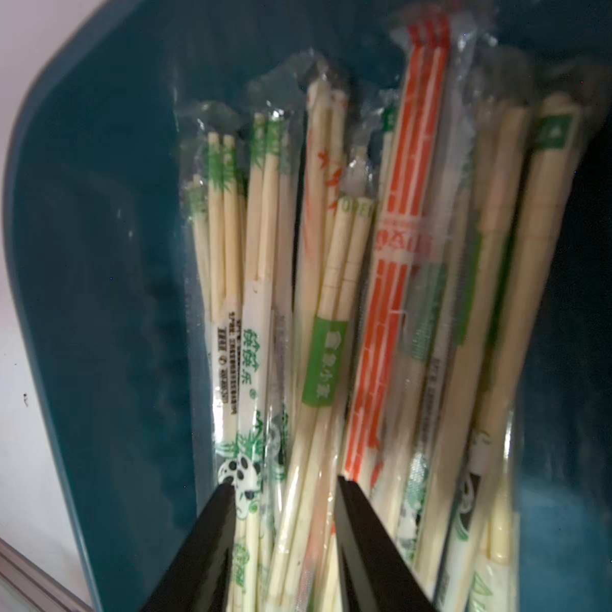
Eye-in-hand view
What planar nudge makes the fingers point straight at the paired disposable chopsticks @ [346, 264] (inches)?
0.6 inches to the right and 2.0 inches up
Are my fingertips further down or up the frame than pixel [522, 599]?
up
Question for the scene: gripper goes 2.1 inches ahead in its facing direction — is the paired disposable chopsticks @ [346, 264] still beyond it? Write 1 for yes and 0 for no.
0
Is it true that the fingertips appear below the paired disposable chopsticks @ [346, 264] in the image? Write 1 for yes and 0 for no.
1
